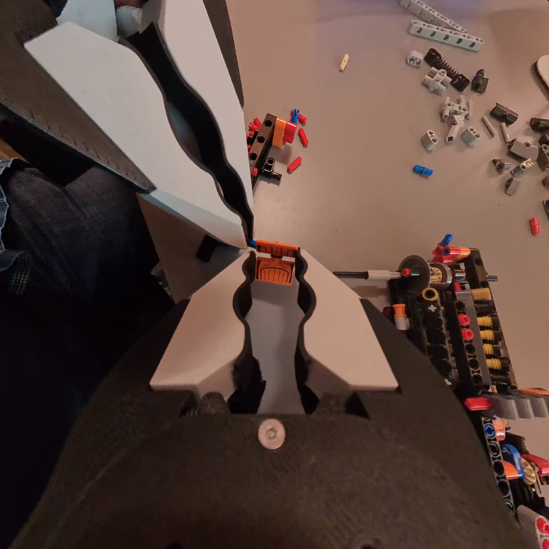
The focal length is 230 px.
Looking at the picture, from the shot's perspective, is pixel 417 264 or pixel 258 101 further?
pixel 258 101

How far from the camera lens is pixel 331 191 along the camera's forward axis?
0.189 meters

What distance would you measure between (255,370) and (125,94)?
141 millimetres

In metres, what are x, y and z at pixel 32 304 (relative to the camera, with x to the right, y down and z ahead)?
(-0.201, 0.025, 0.192)

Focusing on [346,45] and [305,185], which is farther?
[346,45]

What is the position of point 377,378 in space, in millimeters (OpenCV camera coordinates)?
(29, 29, 65)

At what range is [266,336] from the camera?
0.496 ft

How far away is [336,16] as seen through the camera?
250mm

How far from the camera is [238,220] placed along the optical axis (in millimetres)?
117

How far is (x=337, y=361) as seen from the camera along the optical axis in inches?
2.73

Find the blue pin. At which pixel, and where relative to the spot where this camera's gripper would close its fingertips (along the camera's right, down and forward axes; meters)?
[252,243], offset (-0.014, -0.004, -0.012)

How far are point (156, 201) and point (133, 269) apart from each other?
0.271 m

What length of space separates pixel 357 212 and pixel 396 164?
6.6 centimetres

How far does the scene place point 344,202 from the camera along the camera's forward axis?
0.188 m

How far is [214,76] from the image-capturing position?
0.093 m

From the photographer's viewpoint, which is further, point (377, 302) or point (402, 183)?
point (402, 183)

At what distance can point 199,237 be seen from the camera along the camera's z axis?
163 millimetres

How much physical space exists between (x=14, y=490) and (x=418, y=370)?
19.1cm
